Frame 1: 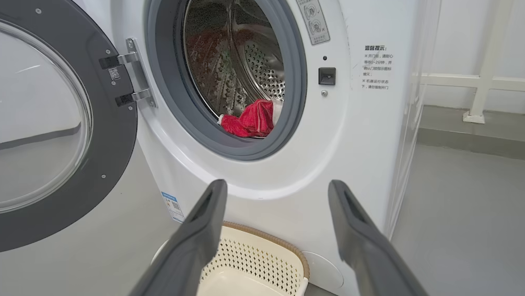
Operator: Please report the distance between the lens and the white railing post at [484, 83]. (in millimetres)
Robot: 833 mm from the camera.
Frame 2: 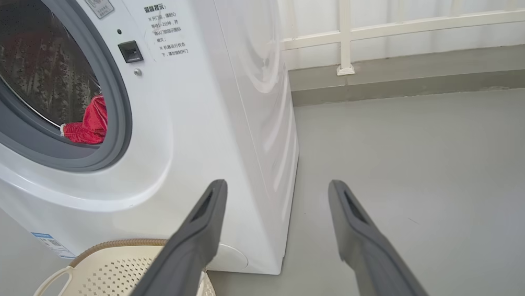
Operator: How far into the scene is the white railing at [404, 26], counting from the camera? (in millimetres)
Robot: Approximately 908 mm.
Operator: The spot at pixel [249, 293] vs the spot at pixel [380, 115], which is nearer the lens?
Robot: The closer one is the spot at pixel [249, 293].
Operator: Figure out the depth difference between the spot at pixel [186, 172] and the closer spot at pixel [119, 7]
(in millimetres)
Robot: by 101 mm
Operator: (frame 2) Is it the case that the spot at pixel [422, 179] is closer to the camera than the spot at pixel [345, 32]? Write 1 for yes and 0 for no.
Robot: 1
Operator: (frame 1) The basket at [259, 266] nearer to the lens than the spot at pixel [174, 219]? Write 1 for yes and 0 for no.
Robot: 1
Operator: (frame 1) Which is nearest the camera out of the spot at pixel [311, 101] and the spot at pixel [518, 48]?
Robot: The spot at pixel [311, 101] is closer.
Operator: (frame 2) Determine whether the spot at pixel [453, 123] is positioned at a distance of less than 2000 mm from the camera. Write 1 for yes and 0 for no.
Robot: 1
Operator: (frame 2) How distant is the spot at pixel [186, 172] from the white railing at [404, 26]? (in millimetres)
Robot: It comes to 963 mm.
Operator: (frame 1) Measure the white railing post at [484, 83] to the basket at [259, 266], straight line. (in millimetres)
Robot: roughly 939 mm
